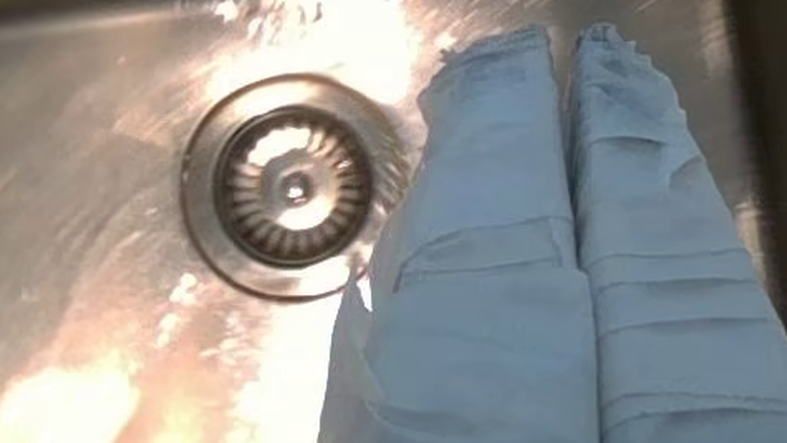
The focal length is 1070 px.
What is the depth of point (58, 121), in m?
0.551
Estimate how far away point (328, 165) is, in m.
0.548
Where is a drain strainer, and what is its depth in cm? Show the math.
Position in the image: (294, 151)
Edge pixels: (227, 279), (344, 86)
Apparent size = sqrt((344 - 227)**2 + (279 - 86)**2) = 226 px
Physical size ~ 11.5 cm
Depth = focal length * physical size / apparent size = 1070 * 11.5 / 226 = 54.4 cm
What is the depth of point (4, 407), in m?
0.537
